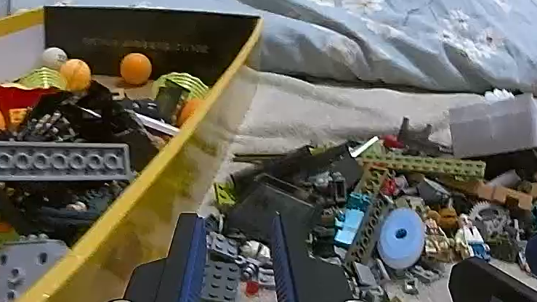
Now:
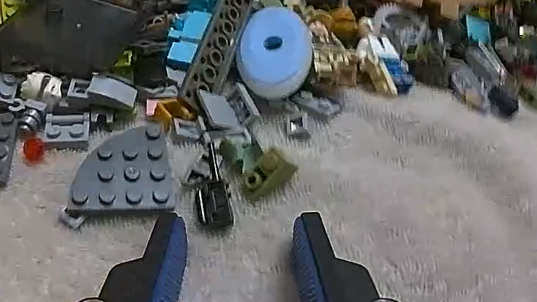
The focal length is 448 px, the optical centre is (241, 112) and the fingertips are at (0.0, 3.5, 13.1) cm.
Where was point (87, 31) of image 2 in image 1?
[283, 217]
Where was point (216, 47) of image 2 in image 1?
[366, 235]
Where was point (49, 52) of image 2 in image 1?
[260, 229]
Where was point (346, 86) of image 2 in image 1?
[444, 261]
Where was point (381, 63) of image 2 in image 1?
[469, 246]
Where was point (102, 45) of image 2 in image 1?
[292, 227]
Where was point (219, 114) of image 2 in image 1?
[365, 276]
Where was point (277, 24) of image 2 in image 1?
[404, 221]
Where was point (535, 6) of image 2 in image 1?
out of view
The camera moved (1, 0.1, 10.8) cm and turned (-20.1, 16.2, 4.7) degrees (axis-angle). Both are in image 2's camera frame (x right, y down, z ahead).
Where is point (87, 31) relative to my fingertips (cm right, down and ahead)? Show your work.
Same point in image 1: (283, 217)
Lens distortion: too large to triangulate
Depth by eye ~ 17.0 cm
Right of the camera ~ -6.2 cm
Down from the camera ~ -3.2 cm
From the fingertips = (right, down, depth) - fingertips = (-6.2, -3.2, 17.0) - (0.0, 3.5, 13.1) = (-6.2, -6.7, 3.9) cm
Between the fingers? no
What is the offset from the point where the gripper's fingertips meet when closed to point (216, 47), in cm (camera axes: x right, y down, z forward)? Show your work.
Same point in image 1: (366, 235)
Lens distortion: too large to triangulate
Depth by eye ~ 17.0 cm
Right of the camera = (x - centre x) * depth / focal length = (216 - 241) * 17.0 / 448 = -0.9 cm
Down from the camera = (y - centre y) * depth / focal length = (47 - 112) * 17.0 / 448 = -2.5 cm
From the fingertips = (right, down, depth) - fingertips = (-0.9, -2.5, 17.0) - (0.0, 3.5, 13.1) = (-0.9, -6.0, 3.9) cm
Between the fingers? no
